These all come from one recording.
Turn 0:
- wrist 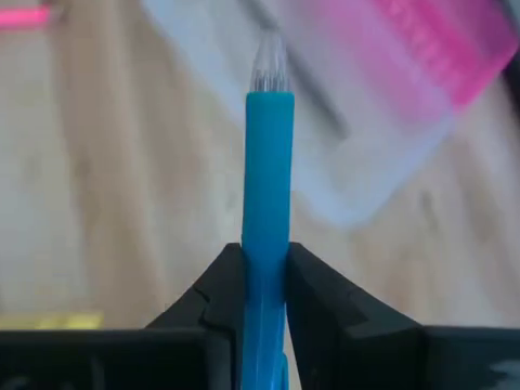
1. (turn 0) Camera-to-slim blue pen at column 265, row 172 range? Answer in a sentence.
From the look of it, the slim blue pen at column 265, row 172 is 0.092 metres from the camera.
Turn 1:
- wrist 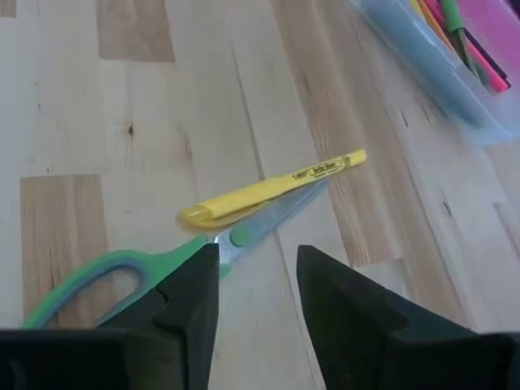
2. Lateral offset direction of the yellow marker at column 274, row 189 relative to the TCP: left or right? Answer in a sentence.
From the hand's current position, the yellow marker at column 274, row 189 is to the right.
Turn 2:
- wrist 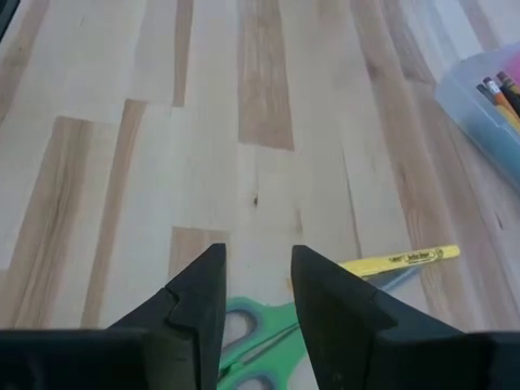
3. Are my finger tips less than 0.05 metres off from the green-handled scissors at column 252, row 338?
no
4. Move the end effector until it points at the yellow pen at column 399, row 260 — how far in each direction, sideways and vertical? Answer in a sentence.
Aiming the tool tip at the yellow pen at column 399, row 260 without moving forward requires 0.111 metres to the right and 0.072 metres down.
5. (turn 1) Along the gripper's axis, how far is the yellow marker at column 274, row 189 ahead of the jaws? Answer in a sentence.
The approach-axis offset between the TCP and the yellow marker at column 274, row 189 is 0.104 metres.
